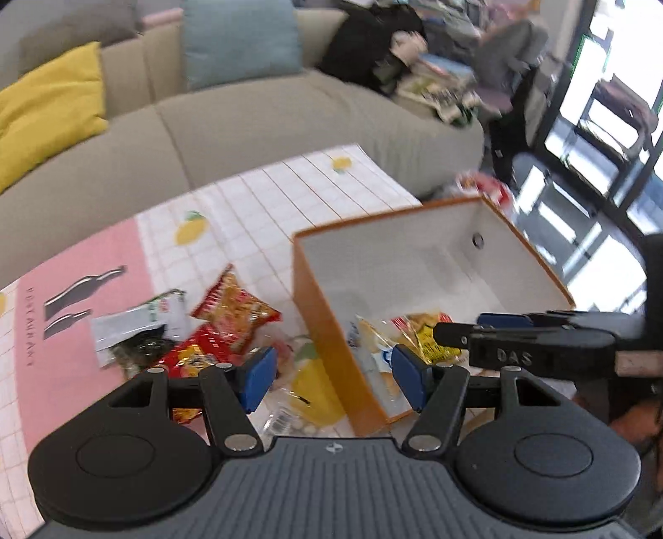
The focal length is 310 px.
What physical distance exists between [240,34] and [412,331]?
1.085 meters

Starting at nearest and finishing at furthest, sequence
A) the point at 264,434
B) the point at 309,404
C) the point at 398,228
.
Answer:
the point at 264,434
the point at 309,404
the point at 398,228

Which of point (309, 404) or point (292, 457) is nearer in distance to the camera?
point (292, 457)

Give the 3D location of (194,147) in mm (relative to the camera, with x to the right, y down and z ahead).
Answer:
(-321, -289, 646)

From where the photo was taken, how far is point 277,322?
382 mm

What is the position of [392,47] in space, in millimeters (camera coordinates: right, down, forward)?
(212, -777, 879)

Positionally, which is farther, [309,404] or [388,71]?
[388,71]

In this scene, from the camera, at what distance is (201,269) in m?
0.424

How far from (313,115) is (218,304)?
23.65 inches

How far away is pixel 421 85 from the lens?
3.018ft

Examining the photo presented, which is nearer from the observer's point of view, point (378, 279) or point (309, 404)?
point (309, 404)

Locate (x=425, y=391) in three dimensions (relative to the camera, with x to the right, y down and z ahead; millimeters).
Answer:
(31, 40, 95)

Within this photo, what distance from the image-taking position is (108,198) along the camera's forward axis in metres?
0.510

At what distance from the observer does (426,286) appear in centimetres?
43.9

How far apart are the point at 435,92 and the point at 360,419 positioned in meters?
1.021

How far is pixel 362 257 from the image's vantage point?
15.75 inches

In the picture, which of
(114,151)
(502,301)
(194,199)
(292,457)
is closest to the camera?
(292,457)

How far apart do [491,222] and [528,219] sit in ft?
6.192

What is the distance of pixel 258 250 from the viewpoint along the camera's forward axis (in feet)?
1.493

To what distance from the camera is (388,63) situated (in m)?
0.899

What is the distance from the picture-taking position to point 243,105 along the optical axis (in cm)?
77.3

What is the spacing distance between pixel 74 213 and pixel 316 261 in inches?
21.05

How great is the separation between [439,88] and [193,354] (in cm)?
106.0
